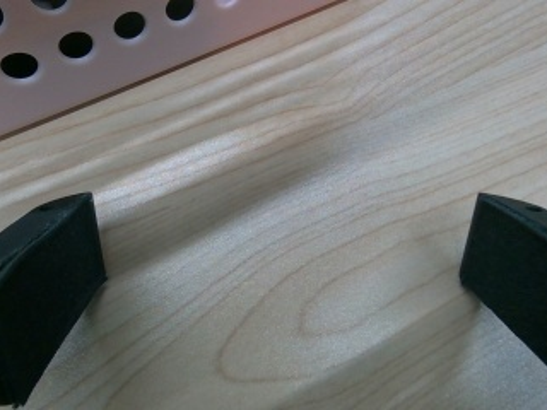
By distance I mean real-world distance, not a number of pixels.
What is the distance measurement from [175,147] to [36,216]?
0.046 metres

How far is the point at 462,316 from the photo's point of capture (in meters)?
0.097

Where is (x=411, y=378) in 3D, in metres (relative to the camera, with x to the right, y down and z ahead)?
(0.033, 0.042, 0.092)

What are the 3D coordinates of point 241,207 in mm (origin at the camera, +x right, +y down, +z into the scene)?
(-9, 1, 104)

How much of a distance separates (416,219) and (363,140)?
2.8 cm

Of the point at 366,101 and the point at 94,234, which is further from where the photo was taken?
the point at 366,101

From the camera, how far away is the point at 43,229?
66mm

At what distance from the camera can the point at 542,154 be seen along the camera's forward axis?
0.116 metres

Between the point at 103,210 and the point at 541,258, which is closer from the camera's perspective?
the point at 541,258

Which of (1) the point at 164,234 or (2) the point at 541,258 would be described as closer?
(2) the point at 541,258

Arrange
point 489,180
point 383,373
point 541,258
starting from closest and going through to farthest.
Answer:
point 541,258
point 383,373
point 489,180

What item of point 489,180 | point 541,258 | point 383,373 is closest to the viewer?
point 541,258

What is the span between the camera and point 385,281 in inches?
3.91

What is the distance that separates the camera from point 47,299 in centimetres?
6.5

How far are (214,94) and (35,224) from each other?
6.9 cm

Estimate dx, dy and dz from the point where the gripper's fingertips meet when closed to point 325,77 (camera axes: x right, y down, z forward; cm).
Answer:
(1.4, -4.4, 1.1)

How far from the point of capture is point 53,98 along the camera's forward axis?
10.4 cm

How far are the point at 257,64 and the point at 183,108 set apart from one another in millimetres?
30

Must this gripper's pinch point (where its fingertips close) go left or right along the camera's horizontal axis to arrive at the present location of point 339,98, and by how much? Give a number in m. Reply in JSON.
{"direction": "right", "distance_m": 0.018}

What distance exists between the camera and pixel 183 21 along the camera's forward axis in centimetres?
10.6

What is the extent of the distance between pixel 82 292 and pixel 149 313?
0.021 metres

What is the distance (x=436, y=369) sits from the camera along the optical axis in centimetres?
9.3

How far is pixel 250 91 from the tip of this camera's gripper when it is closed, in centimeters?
4.1

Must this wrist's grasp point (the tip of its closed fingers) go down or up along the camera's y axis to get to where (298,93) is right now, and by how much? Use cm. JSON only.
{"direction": "up", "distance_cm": 3.8}

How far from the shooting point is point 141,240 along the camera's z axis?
0.324 feet

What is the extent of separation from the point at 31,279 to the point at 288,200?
6.5 cm

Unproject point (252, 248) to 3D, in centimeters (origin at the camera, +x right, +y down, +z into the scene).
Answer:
(-0.6, 1.2, 10.0)
